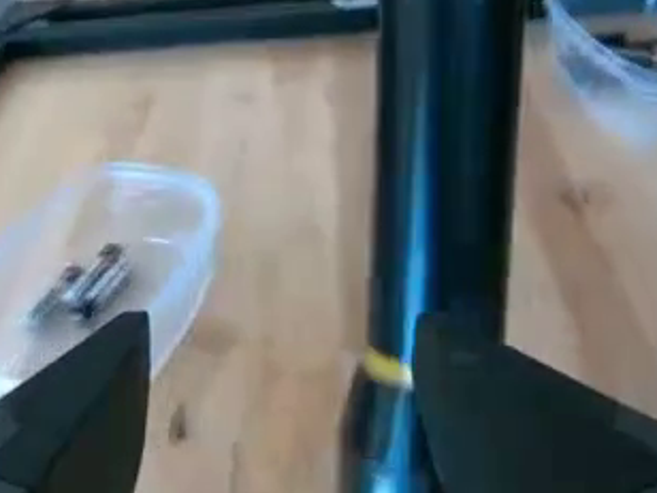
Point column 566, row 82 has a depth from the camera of 502 millimetres.
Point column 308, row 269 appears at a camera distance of 379 millimetres.
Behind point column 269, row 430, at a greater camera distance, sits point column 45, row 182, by 150 millimetres.
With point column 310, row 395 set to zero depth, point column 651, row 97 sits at 111 millimetres.
